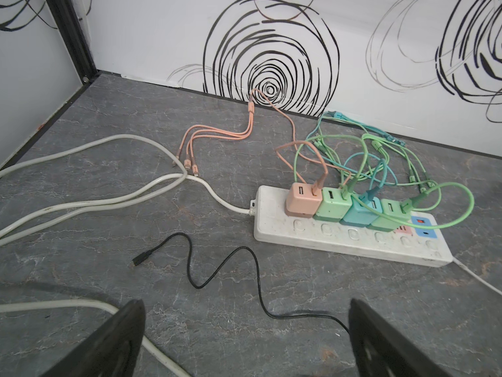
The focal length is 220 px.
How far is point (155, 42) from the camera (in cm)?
48.9
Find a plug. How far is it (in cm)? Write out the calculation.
Location: (302, 200)
Edges: (301, 216), (307, 184)
Apparent size = √((307 − 301)² + (216 − 184)²) = 33 px
True size ≈ 4.7 cm
Depth = focal length × true size ÷ apparent size = 220 × 4.7 ÷ 33 = 31.3 cm
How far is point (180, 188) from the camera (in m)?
0.356
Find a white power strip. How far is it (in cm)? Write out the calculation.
Location: (402, 245)
Edges: (255, 212), (445, 242)
Apparent size = √((445 − 255)² + (242 − 212)²) = 192 px
True size ≈ 30.2 cm
Depth = focal length × true size ÷ apparent size = 220 × 30.2 ÷ 192 = 34.6 cm
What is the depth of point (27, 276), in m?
0.255
